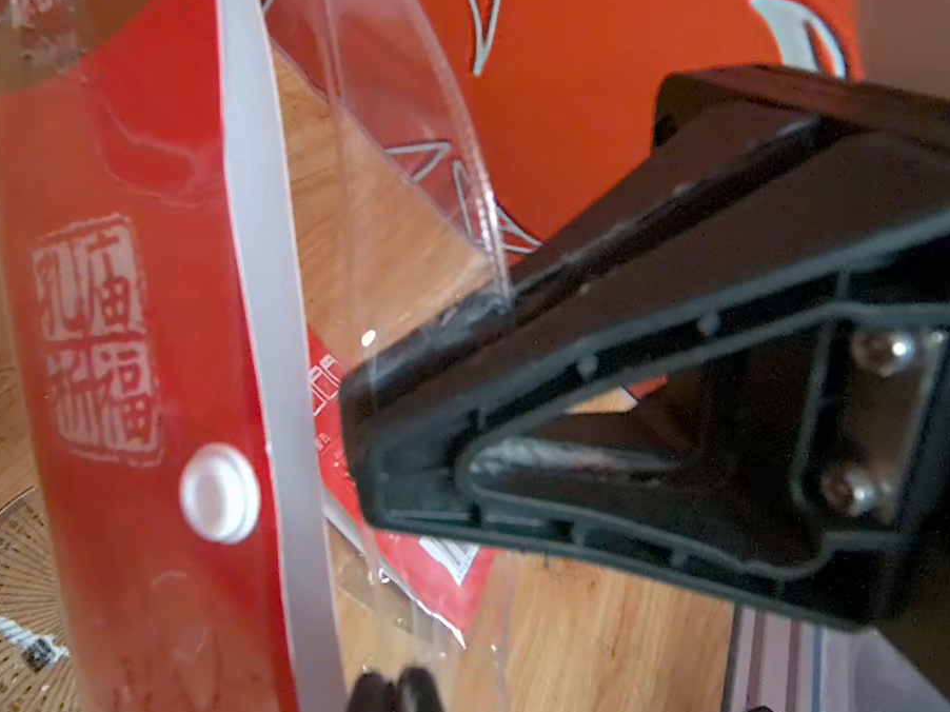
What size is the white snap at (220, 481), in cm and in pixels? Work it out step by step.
True size ≈ 1.4 cm
Endpoints: (220, 443), (220, 542)
Size in pixels = 542 - 443 = 99 px
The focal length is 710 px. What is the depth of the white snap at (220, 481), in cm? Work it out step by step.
Distance from the camera = focal length · true size / size in pixels = 710 · 1.4 / 99 = 10.0 cm
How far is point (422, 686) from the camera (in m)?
0.09
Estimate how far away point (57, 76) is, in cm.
11.1
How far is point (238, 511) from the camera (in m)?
0.10
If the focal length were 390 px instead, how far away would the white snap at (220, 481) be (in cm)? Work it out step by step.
Distance from the camera = focal length · true size / size in pixels = 390 · 1.4 / 99 = 5.5 cm
